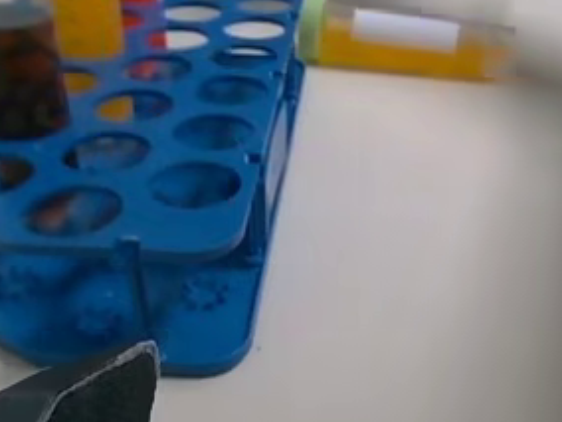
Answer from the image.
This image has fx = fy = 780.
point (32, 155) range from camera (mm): 256
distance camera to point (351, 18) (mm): 433
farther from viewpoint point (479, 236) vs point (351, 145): point (351, 145)
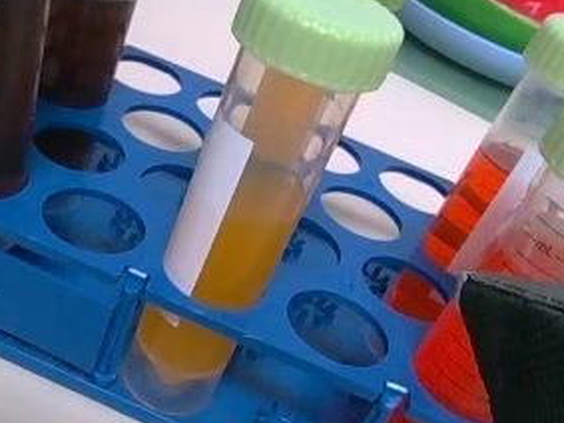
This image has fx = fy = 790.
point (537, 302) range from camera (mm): 90
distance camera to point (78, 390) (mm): 207
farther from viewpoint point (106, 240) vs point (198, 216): point (106, 240)
